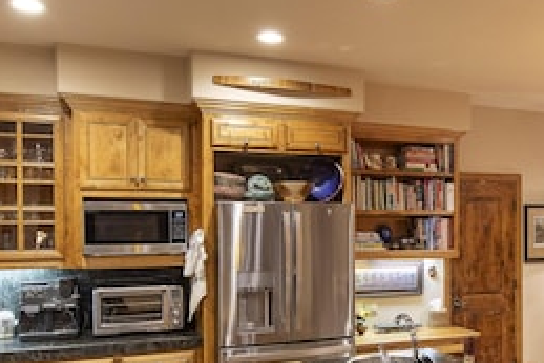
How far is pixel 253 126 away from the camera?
453 cm

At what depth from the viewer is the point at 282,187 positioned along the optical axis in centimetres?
467

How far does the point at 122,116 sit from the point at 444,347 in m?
2.69

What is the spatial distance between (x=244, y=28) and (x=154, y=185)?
1.25 meters

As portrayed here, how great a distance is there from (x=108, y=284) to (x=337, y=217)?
1593 mm

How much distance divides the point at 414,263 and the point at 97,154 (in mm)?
2461

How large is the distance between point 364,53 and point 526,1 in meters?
1.30

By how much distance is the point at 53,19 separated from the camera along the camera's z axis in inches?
157

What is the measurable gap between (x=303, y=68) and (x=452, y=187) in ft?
4.99

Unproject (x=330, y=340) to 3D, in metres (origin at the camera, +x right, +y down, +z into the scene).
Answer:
(0.40, 1.07, 4.47)

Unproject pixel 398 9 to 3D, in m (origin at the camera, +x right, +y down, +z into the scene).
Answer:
(0.66, -0.88, 3.45)

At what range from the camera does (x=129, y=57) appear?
456 cm

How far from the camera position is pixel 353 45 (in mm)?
4151

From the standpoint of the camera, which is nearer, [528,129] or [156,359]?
[156,359]

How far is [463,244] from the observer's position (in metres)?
5.71

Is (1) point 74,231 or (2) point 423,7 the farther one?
(1) point 74,231

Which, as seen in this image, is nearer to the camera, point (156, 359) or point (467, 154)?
point (156, 359)

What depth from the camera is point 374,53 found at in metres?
4.32

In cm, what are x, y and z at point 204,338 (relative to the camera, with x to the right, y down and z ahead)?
(-40, 101, 439)

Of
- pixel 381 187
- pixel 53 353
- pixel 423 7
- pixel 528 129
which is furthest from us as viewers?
pixel 528 129

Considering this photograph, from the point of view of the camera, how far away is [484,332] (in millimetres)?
5657

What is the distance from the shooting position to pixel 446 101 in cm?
534

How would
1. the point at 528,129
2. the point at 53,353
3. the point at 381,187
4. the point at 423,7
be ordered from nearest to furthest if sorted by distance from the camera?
1. the point at 423,7
2. the point at 53,353
3. the point at 381,187
4. the point at 528,129
